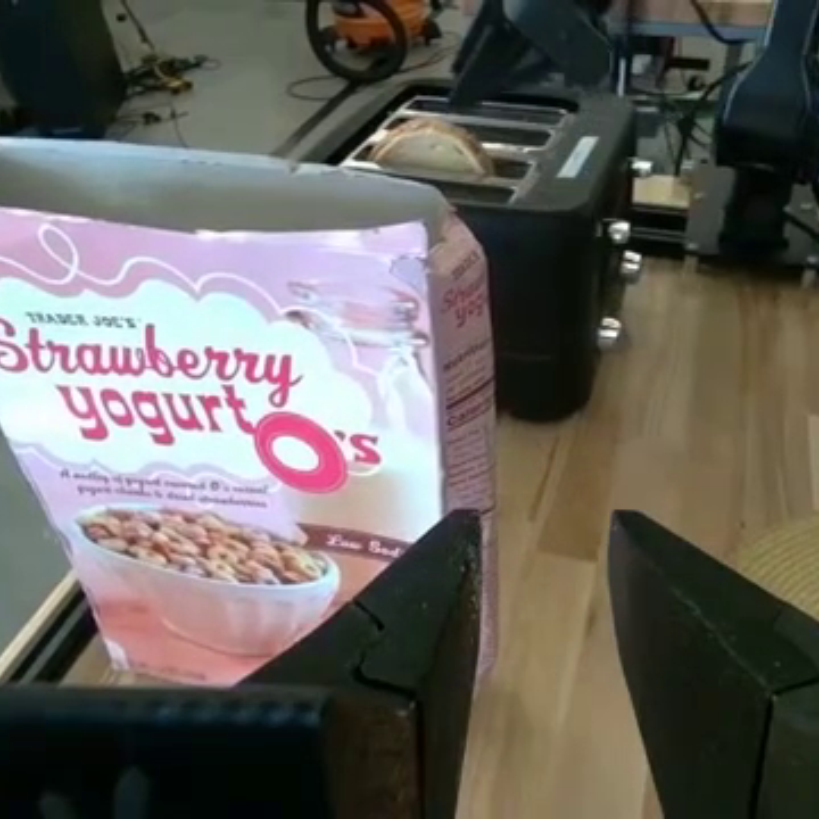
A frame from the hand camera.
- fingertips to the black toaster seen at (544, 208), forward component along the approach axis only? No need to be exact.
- Counting only the direction the gripper points, the black toaster seen at (544, 208) is ahead of the jaw tips by 38 centimeters.
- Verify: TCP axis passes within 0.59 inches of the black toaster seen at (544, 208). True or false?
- false
